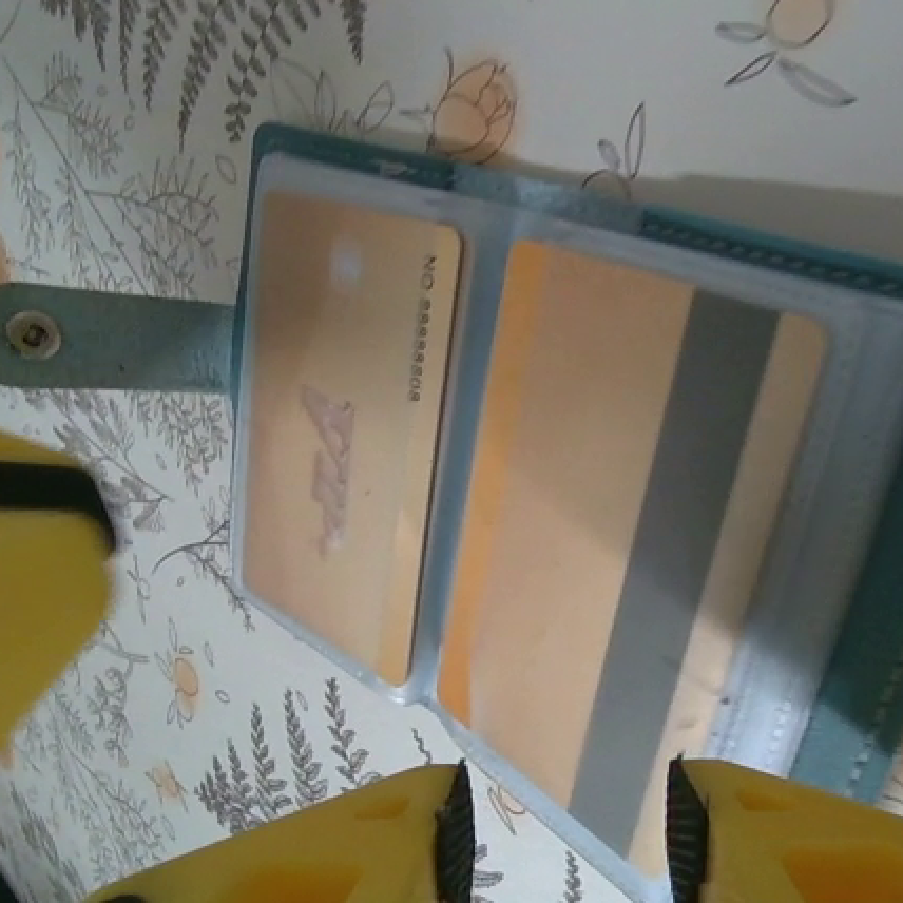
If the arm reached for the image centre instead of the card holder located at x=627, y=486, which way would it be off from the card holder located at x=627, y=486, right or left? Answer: left
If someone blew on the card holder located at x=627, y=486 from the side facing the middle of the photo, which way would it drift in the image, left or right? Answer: right
